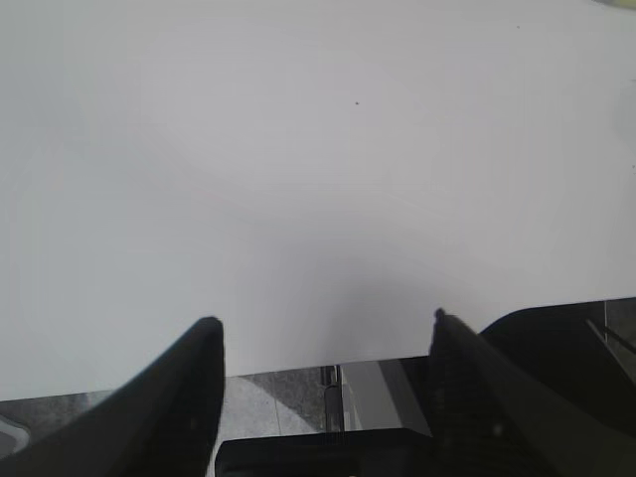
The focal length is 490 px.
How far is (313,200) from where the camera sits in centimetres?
31.2

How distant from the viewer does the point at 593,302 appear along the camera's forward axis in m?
0.323

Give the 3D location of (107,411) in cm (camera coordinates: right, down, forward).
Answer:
(-3.3, 3.0, 7.8)

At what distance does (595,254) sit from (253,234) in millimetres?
221

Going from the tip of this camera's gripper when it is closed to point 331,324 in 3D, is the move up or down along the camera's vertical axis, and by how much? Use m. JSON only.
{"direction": "down", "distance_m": 0.035}

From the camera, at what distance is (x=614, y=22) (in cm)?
30.5

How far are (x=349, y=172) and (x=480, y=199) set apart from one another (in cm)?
8.6

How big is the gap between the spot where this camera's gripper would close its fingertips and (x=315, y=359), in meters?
0.208

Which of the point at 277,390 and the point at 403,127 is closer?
the point at 403,127

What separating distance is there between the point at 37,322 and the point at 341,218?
0.675 ft

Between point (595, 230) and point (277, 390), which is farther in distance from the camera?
point (277, 390)

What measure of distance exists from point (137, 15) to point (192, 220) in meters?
0.129

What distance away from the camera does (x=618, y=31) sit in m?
0.306

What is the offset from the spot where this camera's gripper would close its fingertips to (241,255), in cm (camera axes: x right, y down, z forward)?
(-5.2, -1.0, 19.3)

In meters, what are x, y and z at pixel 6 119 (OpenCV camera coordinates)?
(-0.193, -0.063, 0.305)

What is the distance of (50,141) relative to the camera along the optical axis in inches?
12.07

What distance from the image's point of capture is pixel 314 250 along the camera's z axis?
314 mm

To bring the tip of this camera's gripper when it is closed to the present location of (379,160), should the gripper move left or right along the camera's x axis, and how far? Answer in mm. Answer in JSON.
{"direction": "right", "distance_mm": 36}

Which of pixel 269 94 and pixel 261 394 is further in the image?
pixel 261 394

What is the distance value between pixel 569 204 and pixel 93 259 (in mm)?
305

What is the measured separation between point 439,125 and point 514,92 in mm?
50

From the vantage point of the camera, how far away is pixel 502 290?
319mm

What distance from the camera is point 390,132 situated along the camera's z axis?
309mm

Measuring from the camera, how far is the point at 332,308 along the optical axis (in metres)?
0.318

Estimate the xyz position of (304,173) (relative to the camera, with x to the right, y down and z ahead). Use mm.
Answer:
(-9, -31, 310)
